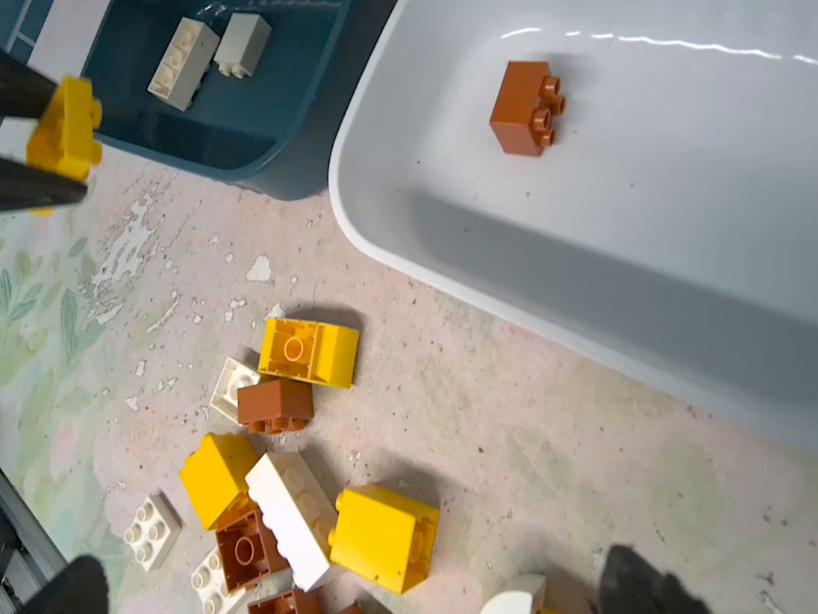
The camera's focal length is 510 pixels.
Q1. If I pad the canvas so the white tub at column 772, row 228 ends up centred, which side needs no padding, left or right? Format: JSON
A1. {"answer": "left"}

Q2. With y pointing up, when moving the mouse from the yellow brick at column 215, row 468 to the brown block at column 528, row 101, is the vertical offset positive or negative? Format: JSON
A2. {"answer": "positive"}

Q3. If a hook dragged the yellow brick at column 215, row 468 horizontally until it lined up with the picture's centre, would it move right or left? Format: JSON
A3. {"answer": "right"}

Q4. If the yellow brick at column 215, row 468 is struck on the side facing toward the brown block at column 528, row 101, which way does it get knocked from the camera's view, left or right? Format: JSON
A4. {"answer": "left"}

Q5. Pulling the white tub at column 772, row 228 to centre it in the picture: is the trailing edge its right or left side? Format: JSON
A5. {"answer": "right"}

